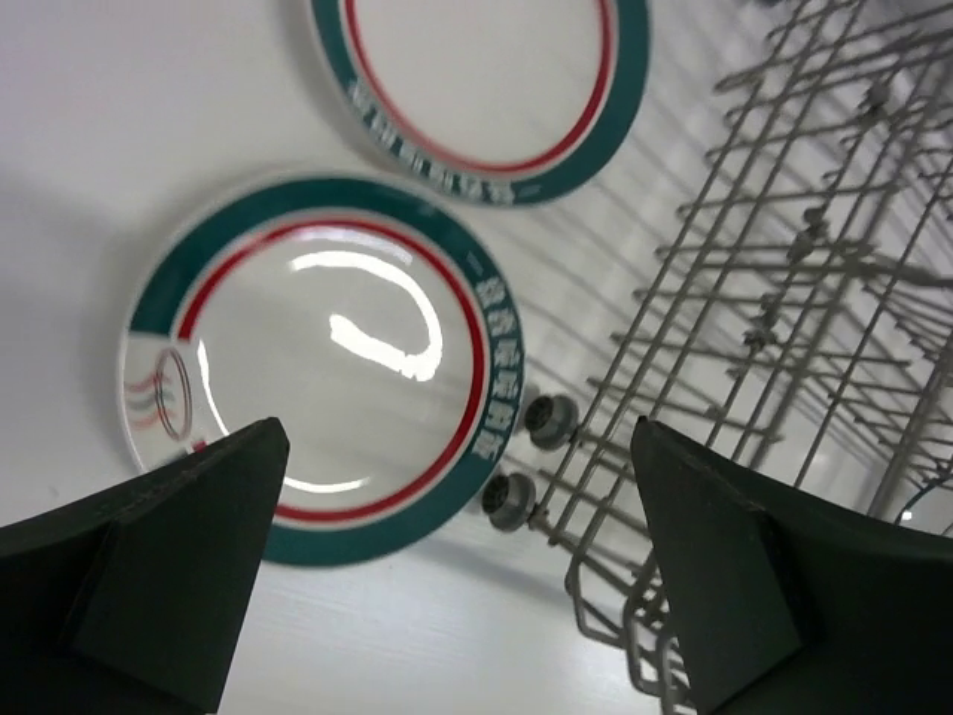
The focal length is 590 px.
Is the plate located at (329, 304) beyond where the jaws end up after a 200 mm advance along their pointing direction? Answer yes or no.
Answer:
No.
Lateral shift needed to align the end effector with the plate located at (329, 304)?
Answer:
Best guess: 69 mm left.
